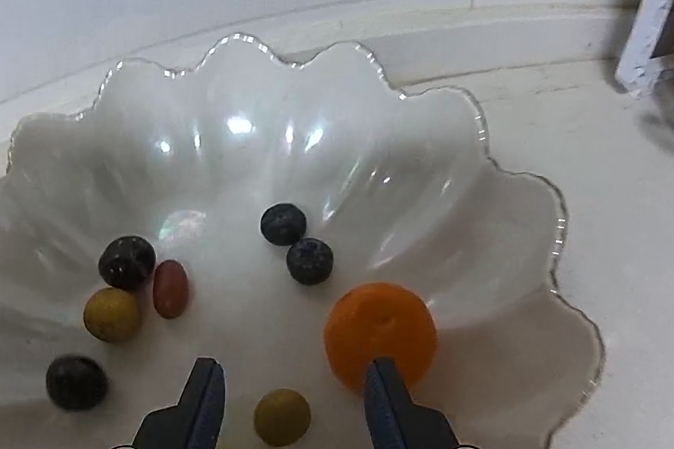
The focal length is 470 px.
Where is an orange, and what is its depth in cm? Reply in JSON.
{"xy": [381, 334], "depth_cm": 16.8}
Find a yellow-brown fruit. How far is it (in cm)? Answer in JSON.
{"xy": [110, 314], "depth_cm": 19.8}
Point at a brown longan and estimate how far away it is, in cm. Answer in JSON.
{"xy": [282, 416], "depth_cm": 17.2}
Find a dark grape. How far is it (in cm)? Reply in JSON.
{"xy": [75, 381], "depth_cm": 18.3}
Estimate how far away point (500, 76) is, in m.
0.303
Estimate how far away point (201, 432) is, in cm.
8.7
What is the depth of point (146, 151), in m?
0.241
